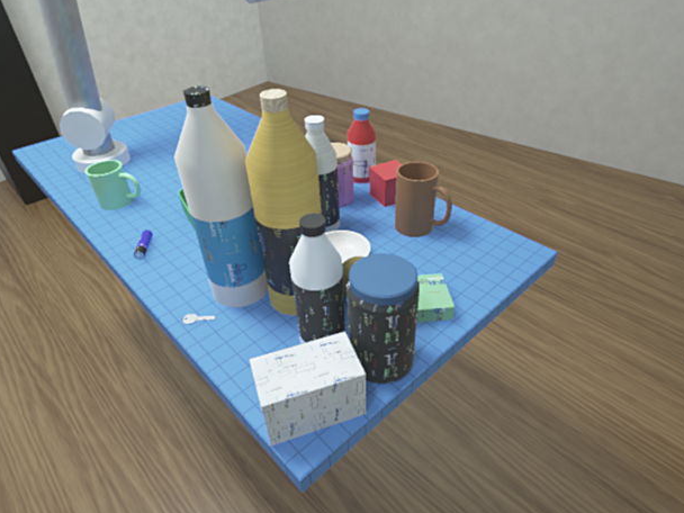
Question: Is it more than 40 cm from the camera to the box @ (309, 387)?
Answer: yes

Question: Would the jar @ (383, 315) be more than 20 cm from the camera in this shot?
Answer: yes

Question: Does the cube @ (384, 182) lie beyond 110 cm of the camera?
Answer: no

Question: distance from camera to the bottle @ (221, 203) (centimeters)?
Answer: 59.6 cm

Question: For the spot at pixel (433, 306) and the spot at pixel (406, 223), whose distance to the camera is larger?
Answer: the spot at pixel (406, 223)

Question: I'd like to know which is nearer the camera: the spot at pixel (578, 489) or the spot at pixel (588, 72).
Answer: the spot at pixel (578, 489)

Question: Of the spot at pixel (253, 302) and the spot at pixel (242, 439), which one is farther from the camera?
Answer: the spot at pixel (242, 439)

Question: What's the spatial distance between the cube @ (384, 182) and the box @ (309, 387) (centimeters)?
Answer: 48.8 cm

